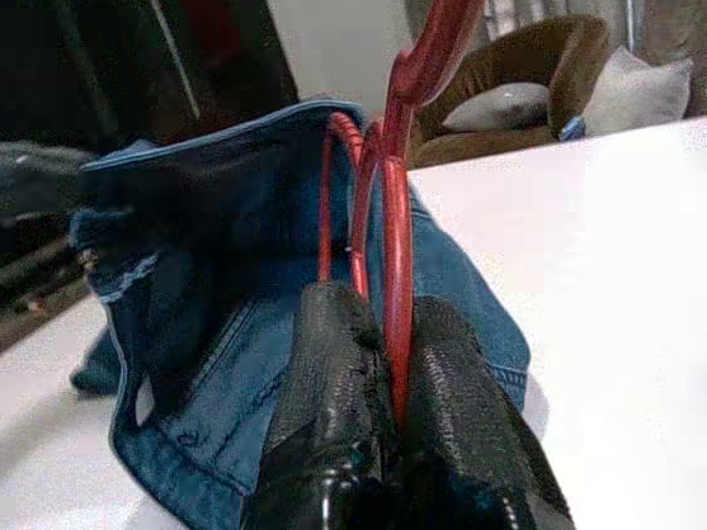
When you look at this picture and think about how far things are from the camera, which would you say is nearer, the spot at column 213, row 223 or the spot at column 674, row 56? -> the spot at column 213, row 223
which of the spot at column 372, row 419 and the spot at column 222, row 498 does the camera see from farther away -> the spot at column 222, row 498
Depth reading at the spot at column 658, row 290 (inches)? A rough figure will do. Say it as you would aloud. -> thirteen inches
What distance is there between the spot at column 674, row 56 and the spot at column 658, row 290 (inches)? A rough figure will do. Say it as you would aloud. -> forty-two inches
